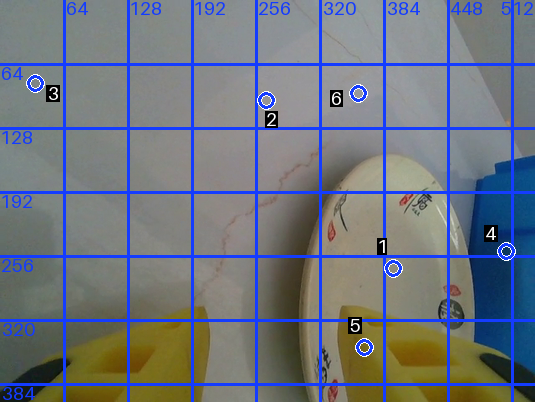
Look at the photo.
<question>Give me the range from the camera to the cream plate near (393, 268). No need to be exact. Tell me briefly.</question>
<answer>Approximately 0.19 metres.</answer>
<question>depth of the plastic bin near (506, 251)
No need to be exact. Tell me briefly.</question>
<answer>Depth: 0.23 metres.</answer>
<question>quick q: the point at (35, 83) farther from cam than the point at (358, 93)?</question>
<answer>no</answer>
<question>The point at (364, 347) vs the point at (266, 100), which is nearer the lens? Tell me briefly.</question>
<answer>The point at (364, 347).</answer>
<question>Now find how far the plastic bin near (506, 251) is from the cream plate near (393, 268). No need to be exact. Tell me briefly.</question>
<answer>Somewhere around 0.11 metres.</answer>
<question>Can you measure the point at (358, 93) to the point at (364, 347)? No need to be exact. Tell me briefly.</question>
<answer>Somewhere around 0.15 metres.</answer>
